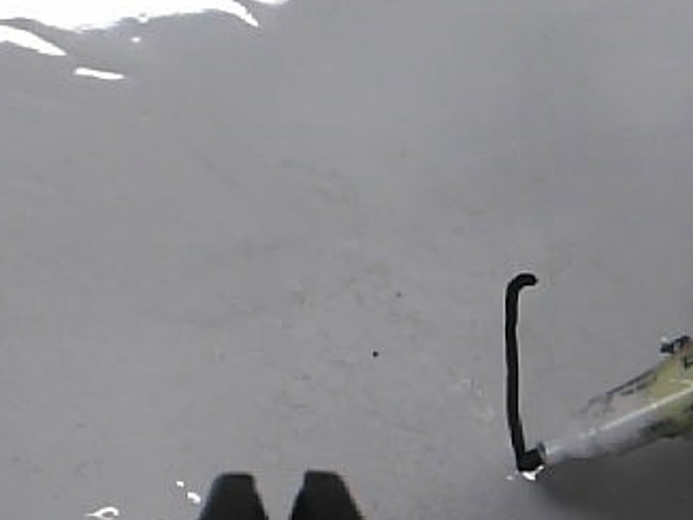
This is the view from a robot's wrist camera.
In camera coordinates, point (527, 414) has a depth of 0.291 m.
Point (613, 303) is at a depth of 0.313 m.
The estimated depth of point (207, 290) from the camera is 0.255 m.
The distance from the camera to point (433, 284) is 0.286 m.
